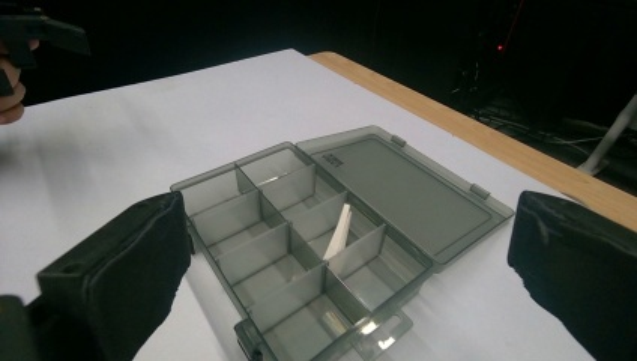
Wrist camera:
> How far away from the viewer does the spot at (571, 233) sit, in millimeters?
67 millimeters from the camera.
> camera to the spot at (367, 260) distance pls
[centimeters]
About 28.2 centimeters from the camera.
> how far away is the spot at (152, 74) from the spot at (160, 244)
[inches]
Approximately 36.5 inches.
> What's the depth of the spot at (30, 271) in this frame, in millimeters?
Close to 269 millimeters.
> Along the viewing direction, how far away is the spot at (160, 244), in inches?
Around 2.9 inches.
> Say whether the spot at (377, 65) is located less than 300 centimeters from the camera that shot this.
yes
